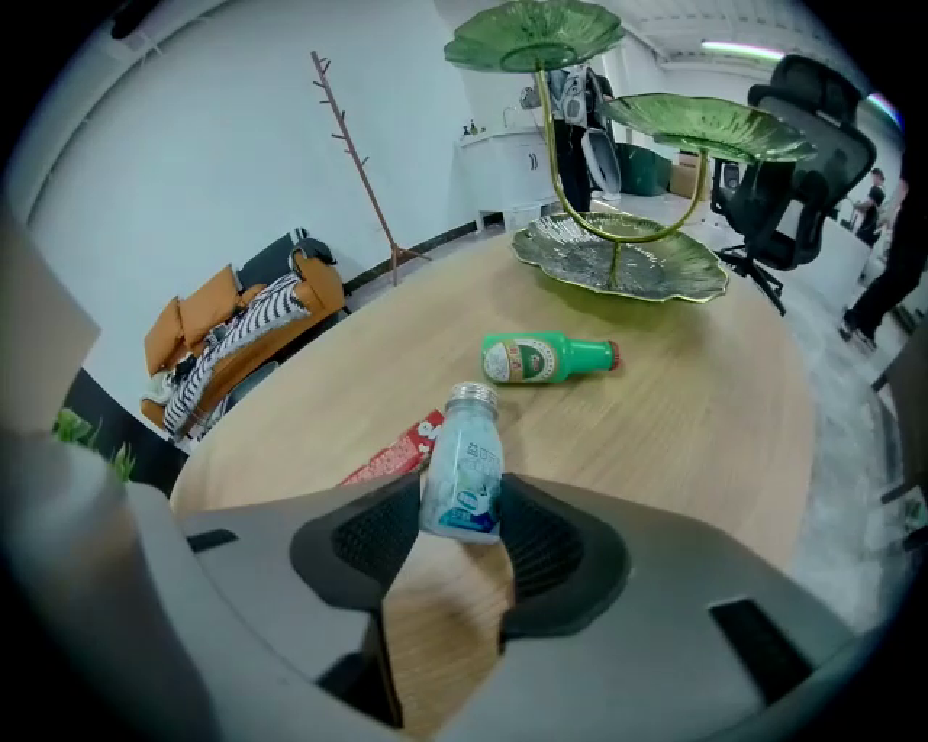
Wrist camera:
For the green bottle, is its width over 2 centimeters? yes
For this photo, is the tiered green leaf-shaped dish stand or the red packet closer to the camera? red packet
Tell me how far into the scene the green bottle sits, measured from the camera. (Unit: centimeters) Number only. 13.4
